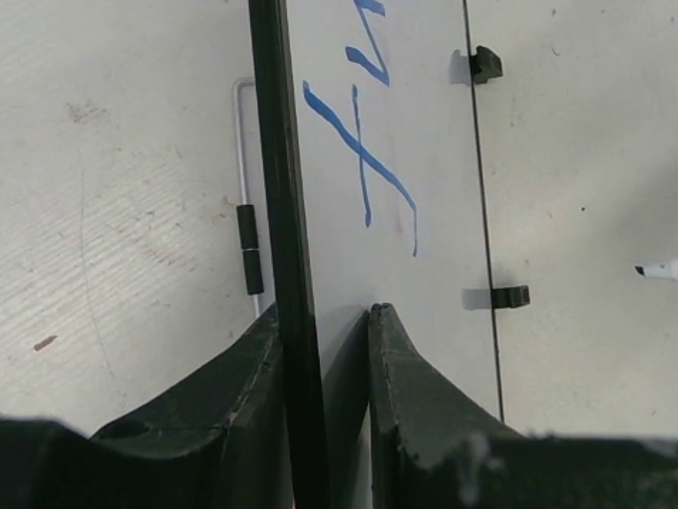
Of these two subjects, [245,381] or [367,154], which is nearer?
[245,381]

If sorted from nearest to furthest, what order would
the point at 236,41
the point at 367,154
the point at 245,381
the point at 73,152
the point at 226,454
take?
the point at 226,454 → the point at 245,381 → the point at 367,154 → the point at 73,152 → the point at 236,41

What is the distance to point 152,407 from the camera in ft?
0.281

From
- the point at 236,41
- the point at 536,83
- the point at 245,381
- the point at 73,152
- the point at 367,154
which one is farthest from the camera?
the point at 536,83

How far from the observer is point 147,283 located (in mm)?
355

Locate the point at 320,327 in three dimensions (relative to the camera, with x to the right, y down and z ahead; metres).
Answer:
(-0.003, 0.014, 0.116)

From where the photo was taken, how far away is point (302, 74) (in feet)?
0.402

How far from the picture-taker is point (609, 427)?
0.436 meters

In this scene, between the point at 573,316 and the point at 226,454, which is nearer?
the point at 226,454

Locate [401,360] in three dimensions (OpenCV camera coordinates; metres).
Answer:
(0.010, 0.017, 0.102)

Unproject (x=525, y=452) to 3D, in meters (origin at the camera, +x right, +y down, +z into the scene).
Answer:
(0.010, 0.011, 0.033)

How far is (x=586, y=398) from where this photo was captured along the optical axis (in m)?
0.432

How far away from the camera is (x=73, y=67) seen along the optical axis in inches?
13.71

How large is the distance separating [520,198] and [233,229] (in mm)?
198

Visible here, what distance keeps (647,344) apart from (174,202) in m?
0.349

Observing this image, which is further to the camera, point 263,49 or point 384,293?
point 384,293

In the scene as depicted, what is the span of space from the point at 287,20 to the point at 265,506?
87 mm

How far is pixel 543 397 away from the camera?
1.385 feet

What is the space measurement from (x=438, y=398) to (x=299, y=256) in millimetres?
39

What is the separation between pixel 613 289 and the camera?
1.445 ft

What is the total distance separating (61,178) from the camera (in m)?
0.345

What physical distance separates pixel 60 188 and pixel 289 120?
272mm

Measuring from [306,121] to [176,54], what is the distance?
0.273 meters
